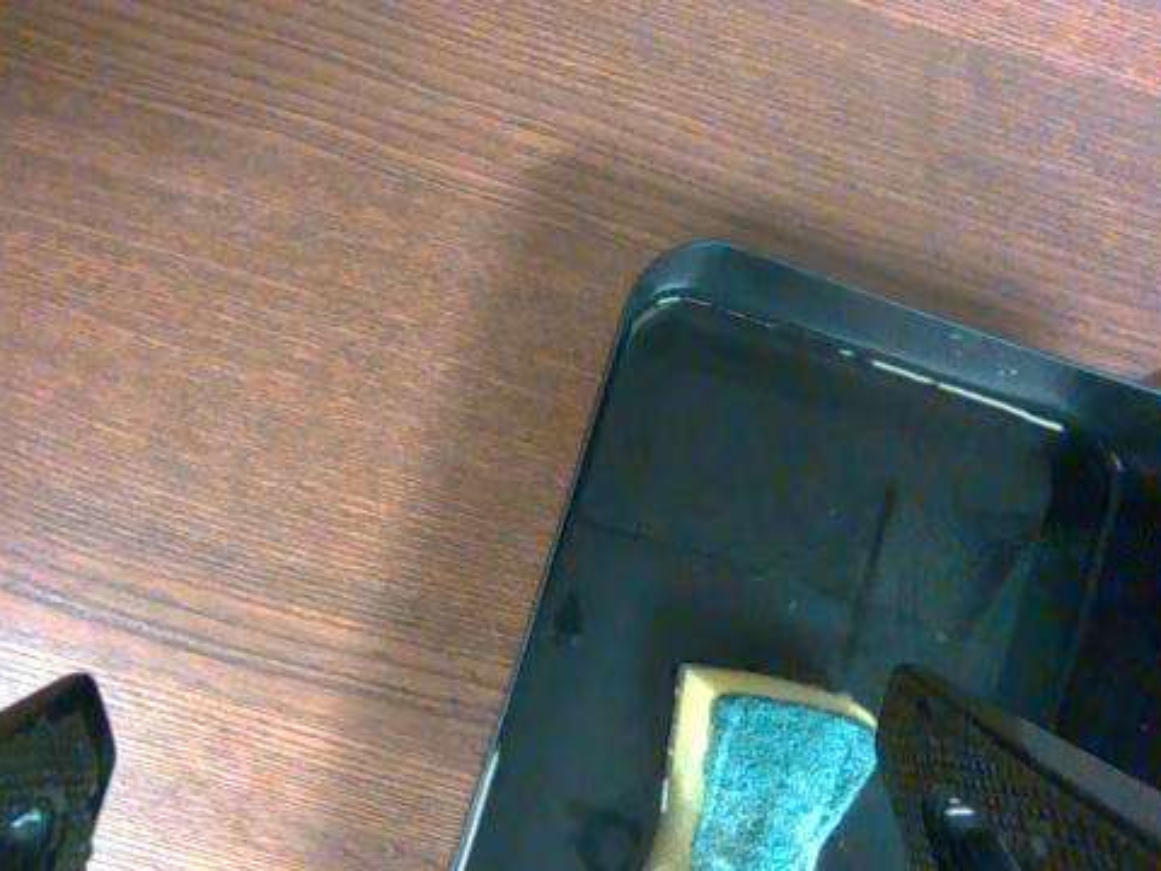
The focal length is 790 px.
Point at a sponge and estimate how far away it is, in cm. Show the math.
Position in the image: (765, 775)
Opposite edges: (669, 766), (855, 798)
Apparent size = √((855 - 669)² + (798 - 766)²) = 189 px
True size ≈ 5.2 cm
Depth = focal length × true size / apparent size = 790 × 5.2 / 189 = 21.7 cm
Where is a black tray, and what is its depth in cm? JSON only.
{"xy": [511, 811], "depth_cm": 24.5}
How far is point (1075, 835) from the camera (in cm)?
6.4
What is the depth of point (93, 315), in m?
0.247
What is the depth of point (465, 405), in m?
0.252
